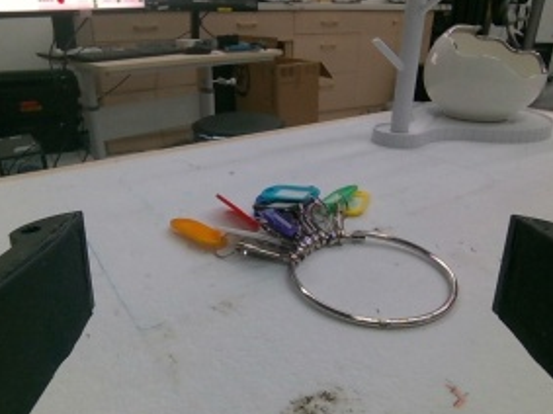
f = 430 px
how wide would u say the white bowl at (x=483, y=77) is about 128 millimetres
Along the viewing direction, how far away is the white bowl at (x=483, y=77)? about 470 millimetres
